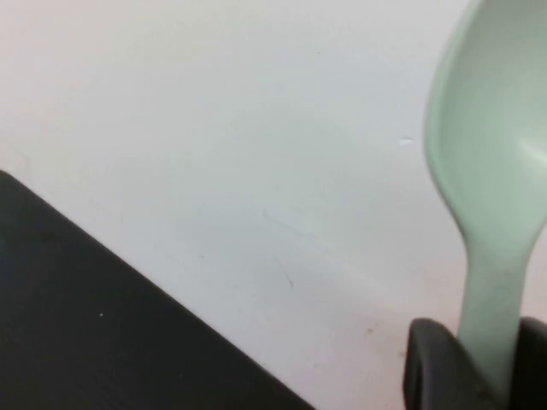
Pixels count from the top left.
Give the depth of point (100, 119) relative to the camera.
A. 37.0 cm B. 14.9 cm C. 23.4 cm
A
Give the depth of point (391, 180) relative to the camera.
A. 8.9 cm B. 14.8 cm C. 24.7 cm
C
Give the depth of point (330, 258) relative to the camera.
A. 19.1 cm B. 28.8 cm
B
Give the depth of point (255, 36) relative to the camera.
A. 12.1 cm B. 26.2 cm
B
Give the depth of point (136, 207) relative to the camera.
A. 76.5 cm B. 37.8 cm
B
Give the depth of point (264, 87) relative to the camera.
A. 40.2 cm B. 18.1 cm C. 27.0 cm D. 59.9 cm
C
